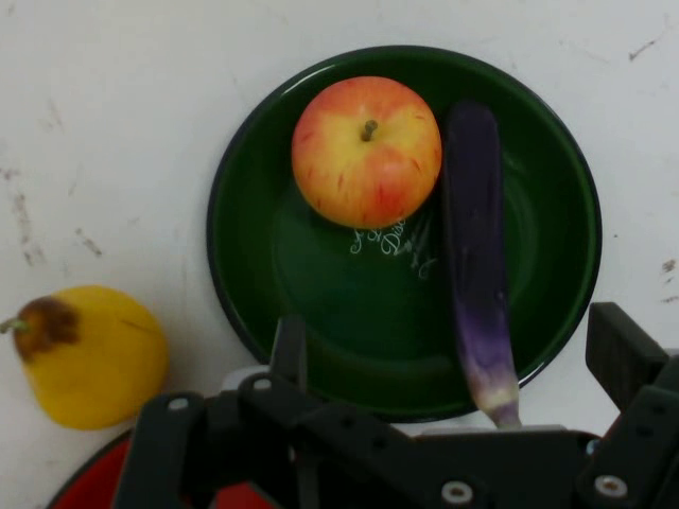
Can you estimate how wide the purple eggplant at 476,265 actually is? 29 mm
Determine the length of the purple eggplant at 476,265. 179 mm
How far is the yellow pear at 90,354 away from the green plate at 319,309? 130 mm
